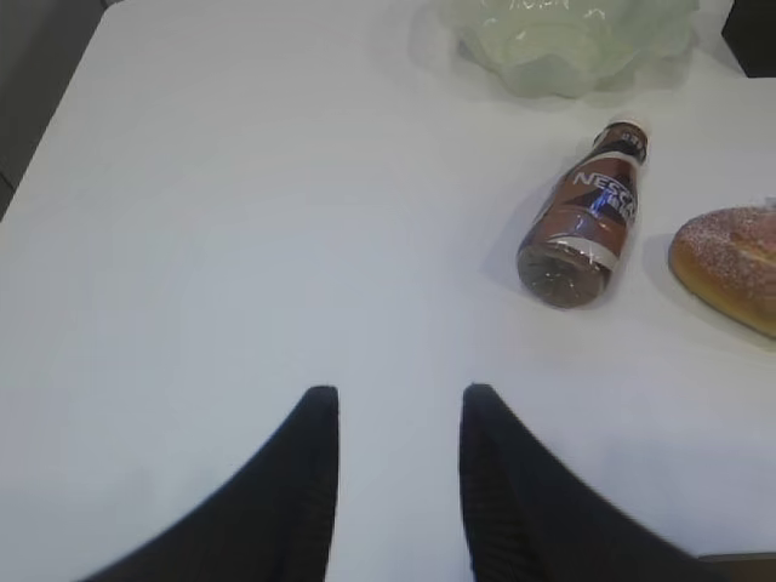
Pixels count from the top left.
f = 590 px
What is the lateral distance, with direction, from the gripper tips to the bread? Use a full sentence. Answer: Seen from the wrist camera, the bread is offset from the fingertips by 19.4 cm to the right.
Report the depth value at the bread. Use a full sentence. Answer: The depth at the bread is 35.7 cm.
